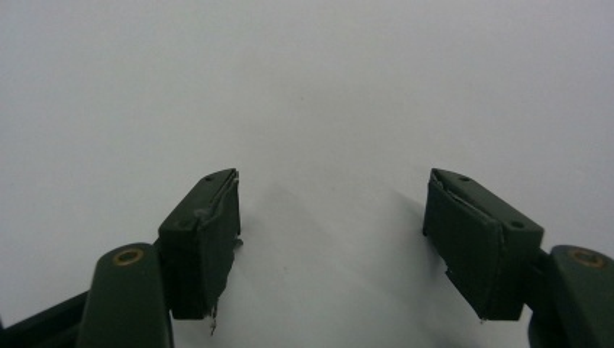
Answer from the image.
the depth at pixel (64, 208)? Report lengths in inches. approx. 4.5 in
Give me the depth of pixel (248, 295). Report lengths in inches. approx. 4.0 in
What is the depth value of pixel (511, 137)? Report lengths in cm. approx. 13.1 cm
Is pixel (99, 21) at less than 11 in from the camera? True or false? true
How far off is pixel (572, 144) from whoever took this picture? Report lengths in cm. approx. 13.0 cm
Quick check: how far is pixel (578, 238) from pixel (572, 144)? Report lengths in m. approx. 0.043 m
